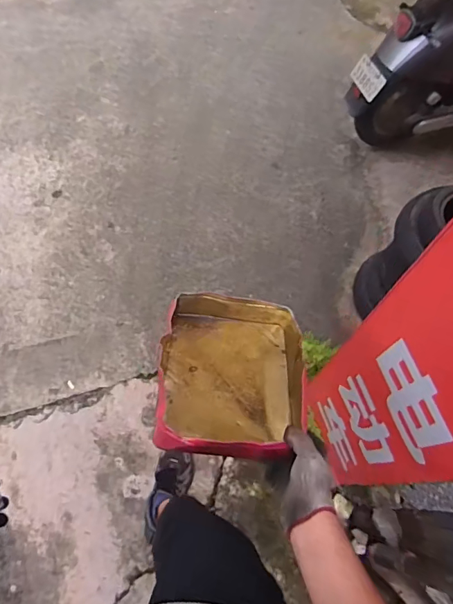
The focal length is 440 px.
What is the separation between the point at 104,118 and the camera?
8.058ft

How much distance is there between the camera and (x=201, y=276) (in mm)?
1844

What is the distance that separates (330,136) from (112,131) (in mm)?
1190

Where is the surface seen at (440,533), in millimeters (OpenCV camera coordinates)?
(496, 534, 1024)

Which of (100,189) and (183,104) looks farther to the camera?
(183,104)

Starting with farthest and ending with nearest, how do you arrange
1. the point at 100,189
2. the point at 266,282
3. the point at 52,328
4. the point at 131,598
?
the point at 100,189 > the point at 266,282 > the point at 52,328 > the point at 131,598

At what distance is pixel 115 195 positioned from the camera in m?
2.124

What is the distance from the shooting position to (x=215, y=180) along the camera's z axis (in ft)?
7.173

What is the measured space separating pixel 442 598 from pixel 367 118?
1995mm

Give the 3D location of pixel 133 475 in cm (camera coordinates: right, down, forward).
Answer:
(-31.2, 58.1, 148.2)

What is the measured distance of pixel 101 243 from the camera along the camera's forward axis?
1.946 m

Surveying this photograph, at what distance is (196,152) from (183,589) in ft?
6.432

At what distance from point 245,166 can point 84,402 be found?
4.555 feet

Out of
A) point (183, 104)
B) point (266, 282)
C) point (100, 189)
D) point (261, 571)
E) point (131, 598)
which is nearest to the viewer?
point (261, 571)

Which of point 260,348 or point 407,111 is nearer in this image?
point 260,348

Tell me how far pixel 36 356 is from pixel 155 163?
3.664ft

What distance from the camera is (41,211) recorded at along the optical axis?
206.7cm

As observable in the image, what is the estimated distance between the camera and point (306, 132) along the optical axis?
252.0 centimetres

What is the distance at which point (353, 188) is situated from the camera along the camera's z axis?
226.0 centimetres

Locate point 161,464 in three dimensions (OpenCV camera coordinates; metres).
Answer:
(-0.217, 0.543, 1.480)

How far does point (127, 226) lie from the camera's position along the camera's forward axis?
2.007m

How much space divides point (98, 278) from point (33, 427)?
2.080ft
